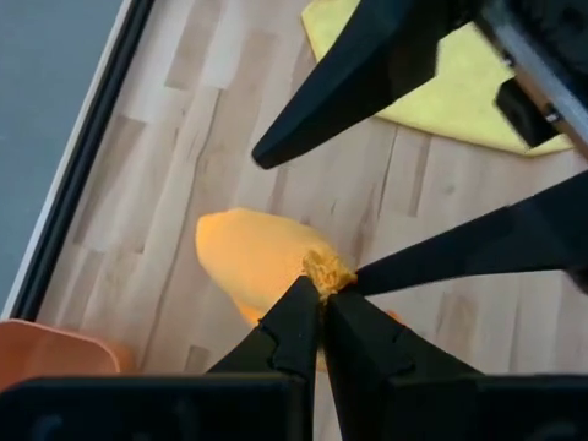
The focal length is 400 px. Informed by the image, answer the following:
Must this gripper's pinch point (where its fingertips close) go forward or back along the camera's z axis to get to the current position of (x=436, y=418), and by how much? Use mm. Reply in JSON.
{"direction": "back", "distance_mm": 67}

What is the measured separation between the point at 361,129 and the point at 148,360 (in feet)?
1.24

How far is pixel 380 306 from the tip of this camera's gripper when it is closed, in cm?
37.1

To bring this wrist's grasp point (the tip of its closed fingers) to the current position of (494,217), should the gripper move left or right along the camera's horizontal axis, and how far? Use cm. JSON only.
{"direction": "right", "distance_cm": 4.2}

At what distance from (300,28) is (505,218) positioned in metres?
0.52

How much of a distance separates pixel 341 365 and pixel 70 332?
1.283 ft

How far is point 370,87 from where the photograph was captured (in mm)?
128

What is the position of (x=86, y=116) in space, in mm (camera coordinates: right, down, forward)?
(-262, -130, 491)

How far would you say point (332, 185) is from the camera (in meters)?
0.49

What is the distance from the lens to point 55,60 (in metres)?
1.47

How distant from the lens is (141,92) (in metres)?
0.51

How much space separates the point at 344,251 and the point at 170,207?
217 mm

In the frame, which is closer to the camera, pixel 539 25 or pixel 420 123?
pixel 539 25

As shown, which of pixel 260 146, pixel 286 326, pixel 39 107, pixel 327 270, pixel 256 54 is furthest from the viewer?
pixel 39 107

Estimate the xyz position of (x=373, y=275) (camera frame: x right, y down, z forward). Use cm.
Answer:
(2.2, 1.5, 11.0)

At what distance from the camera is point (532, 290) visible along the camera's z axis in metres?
0.47

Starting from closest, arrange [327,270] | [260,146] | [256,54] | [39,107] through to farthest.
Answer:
[327,270], [260,146], [256,54], [39,107]

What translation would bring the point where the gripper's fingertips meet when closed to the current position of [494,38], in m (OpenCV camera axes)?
(0.053, -0.074, 0.010)

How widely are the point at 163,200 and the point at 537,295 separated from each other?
1.498 ft

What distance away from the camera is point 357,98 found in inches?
5.08

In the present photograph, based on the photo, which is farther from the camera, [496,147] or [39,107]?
[39,107]

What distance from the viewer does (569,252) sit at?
0.09 metres

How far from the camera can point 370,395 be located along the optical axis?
0.208 feet

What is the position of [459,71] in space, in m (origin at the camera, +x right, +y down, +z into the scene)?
(0.217, -0.195, 0.524)

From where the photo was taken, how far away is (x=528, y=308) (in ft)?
1.51

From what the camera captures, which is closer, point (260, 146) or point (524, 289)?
point (260, 146)
